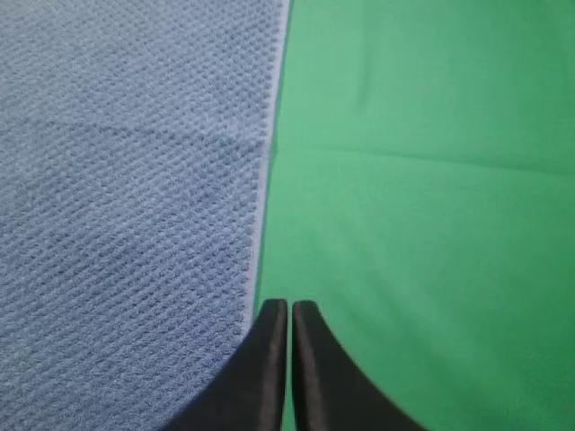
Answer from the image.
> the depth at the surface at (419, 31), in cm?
39.3 centimeters
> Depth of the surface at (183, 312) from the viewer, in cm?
29.5 centimeters
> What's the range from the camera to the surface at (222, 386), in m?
0.079 meters
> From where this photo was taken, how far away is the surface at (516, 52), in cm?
38.2 centimeters
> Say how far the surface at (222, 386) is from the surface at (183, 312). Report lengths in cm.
22.7 centimeters
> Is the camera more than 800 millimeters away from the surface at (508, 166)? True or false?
false
